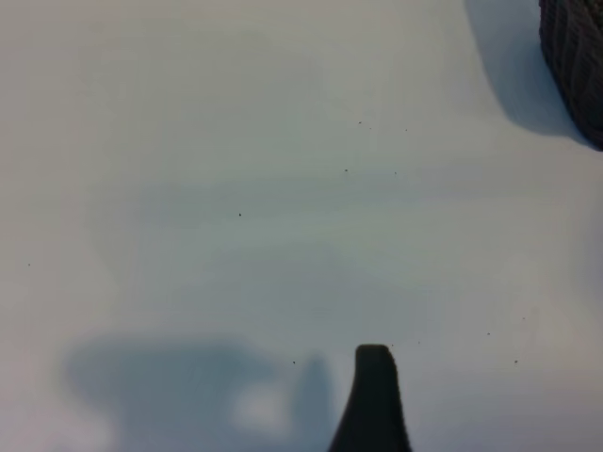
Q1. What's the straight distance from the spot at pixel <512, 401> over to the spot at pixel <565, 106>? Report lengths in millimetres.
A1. 273 mm

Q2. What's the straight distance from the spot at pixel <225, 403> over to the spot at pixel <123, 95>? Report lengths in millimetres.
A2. 298 mm

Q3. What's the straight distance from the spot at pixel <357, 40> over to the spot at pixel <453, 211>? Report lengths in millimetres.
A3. 214 mm

